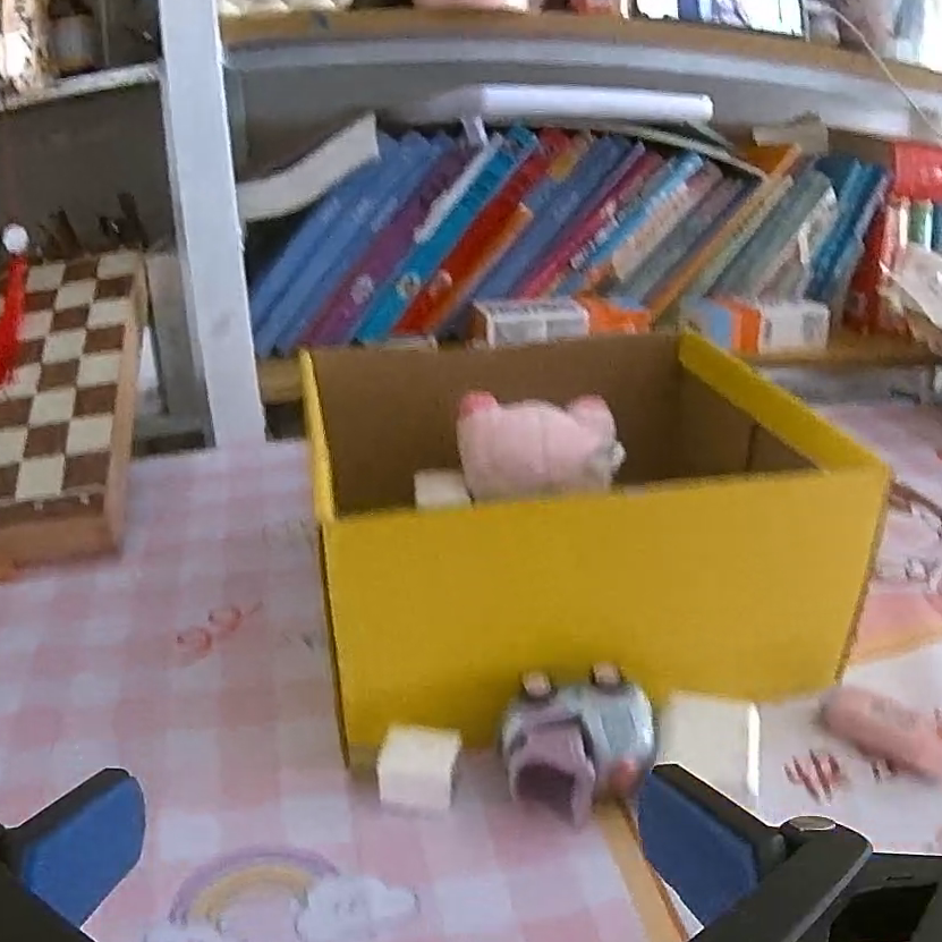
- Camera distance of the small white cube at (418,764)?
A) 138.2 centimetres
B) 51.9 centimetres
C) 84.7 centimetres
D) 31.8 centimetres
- D
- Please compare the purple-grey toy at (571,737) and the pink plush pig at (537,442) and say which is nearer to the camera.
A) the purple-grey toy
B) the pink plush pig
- A
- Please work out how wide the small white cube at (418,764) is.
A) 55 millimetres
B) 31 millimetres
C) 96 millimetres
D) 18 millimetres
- B
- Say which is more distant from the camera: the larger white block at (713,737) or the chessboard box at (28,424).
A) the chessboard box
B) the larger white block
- A
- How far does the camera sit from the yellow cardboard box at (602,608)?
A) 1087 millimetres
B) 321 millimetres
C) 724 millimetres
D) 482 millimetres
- B
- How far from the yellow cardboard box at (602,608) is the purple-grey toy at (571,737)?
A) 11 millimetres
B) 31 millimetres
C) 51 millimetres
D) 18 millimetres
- C
